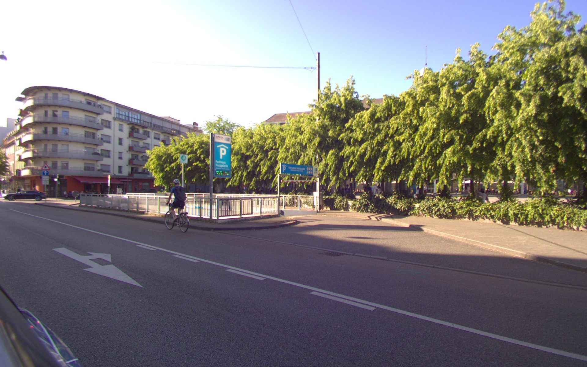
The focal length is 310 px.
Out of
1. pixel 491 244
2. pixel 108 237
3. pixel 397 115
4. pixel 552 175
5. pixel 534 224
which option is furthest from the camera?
pixel 397 115

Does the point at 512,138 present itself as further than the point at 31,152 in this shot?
No

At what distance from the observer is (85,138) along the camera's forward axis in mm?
55224

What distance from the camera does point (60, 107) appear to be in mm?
50957

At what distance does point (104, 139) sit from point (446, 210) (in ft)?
206

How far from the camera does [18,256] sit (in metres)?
6.88

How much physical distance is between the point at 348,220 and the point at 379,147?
14.5 ft

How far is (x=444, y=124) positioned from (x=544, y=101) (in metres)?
3.28

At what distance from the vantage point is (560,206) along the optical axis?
11.1 metres

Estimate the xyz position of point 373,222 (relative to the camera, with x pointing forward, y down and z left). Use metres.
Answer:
(14.44, 1.82, -4.02)

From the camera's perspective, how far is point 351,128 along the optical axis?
1911cm

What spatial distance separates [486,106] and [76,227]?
17.2 m

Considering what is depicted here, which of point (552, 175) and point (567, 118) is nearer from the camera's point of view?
point (567, 118)

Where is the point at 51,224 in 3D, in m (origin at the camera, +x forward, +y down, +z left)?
(13.77, 1.82, 10.72)

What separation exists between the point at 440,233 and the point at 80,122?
6016 centimetres

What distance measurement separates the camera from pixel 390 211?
17043mm

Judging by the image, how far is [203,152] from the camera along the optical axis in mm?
32834

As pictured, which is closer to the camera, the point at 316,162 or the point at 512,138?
the point at 512,138

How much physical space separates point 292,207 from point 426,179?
11852mm

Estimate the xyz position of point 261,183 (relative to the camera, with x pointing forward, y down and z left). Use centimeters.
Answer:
(2839, 4, 252)

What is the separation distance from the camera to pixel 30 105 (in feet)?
167

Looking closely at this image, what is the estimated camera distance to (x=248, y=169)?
92.9 ft

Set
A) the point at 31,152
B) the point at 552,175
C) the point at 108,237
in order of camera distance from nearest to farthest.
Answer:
1. the point at 108,237
2. the point at 552,175
3. the point at 31,152
